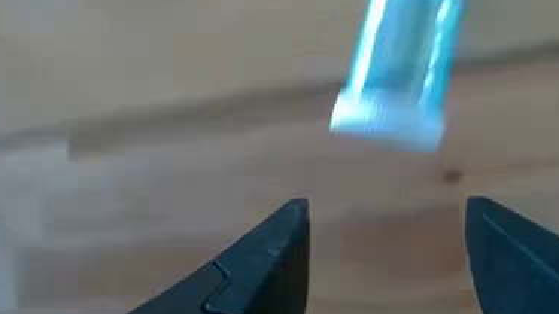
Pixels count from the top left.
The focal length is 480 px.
Straight-line distance, gripper fingertips to the pale green bottle seen at (407,8)?
A: 3 inches
B: 2 inches
Answer:
B: 2 inches
